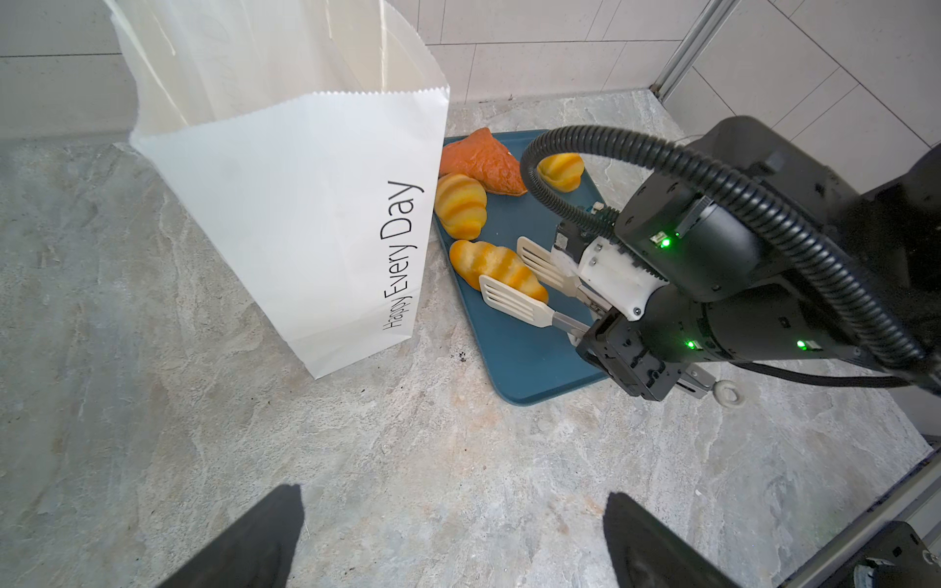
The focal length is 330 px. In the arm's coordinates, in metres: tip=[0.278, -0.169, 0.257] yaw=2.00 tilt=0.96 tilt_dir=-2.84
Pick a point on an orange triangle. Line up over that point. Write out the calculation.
Orange triangle: at (481, 163)
Spot straight below the gripper: (402, 497)
Error right in the image ~ 0.077 m
Error up in the image ~ 0.376 m
Image right, in the arm's axes = (cos(yaw), sin(yaw)) = (cos(2.00), sin(2.00)) = (-0.416, 0.909)
Image up, in the arm's axes = (-sin(yaw), cos(yaw)) = (-0.909, -0.416)
Move = error right * image right + error up * image up = 0.077 * (-0.416, 0.909) + 0.376 * (-0.909, -0.416) = (-0.374, -0.086) m
New position = tip + move = (0.278, -0.169) + (-0.374, -0.086) = (-0.096, -0.255) m
Length of the move = sqrt((-0.374)**2 + (-0.086)**2) = 0.384 m
Lined up before the move (within 0.02 m)? 0.384 >= 0.02, so no
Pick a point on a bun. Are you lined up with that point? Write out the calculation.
Bun: at (461, 204)
Spot straight below the gripper: (402, 497)
Error right in the image ~ 0.049 m
Error up in the image ~ 0.306 m
Image right, in the arm's axes = (cos(yaw), sin(yaw)) = (cos(2.00), sin(2.00)) = (-0.416, 0.909)
Image up, in the arm's axes = (-sin(yaw), cos(yaw)) = (-0.909, -0.416)
Move = error right * image right + error up * image up = 0.049 * (-0.416, 0.909) + 0.306 * (-0.909, -0.416) = (-0.299, -0.083) m
New position = tip + move = (0.278, -0.169) + (-0.299, -0.083) = (-0.021, -0.252) m
Length of the move = sqrt((-0.299)**2 + (-0.083)**2) = 0.310 m
Lined up (within 0.02 m)? 0.310 >= 0.02, so no
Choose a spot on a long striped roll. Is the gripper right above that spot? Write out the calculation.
Long striped roll: at (496, 267)
Spot straight below the gripper: (402, 497)
Error right in the image ~ 0.087 m
Error up in the image ~ 0.213 m
Image right, in the arm's axes = (cos(yaw), sin(yaw)) = (cos(2.00), sin(2.00)) = (-0.416, 0.909)
Image up, in the arm's axes = (-sin(yaw), cos(yaw)) = (-0.909, -0.416)
Move = error right * image right + error up * image up = 0.087 * (-0.416, 0.909) + 0.213 * (-0.909, -0.416) = (-0.230, -0.010) m
New position = tip + move = (0.278, -0.169) + (-0.230, -0.010) = (0.048, -0.179) m
Length of the move = sqrt((-0.230)**2 + (-0.010)**2) = 0.230 m
Lined up (within 0.02 m)? 0.230 >= 0.02, so no
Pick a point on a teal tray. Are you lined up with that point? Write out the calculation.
Teal tray: at (520, 356)
Spot straight below the gripper: (402, 497)
Error right in the image ~ 0.128 m
Error up in the image ~ 0.136 m
Image right, in the arm's axes = (cos(yaw), sin(yaw)) = (cos(2.00), sin(2.00)) = (-0.416, 0.909)
Image up, in the arm's axes = (-sin(yaw), cos(yaw)) = (-0.909, -0.416)
Move = error right * image right + error up * image up = 0.128 * (-0.416, 0.909) + 0.136 * (-0.909, -0.416) = (-0.177, 0.060) m
New position = tip + move = (0.278, -0.169) + (-0.177, 0.060) = (0.101, -0.109) m
Length of the move = sqrt((-0.177)**2 + 0.060**2) = 0.187 m
Lined up (within 0.02 m)? 0.187 >= 0.02, so no
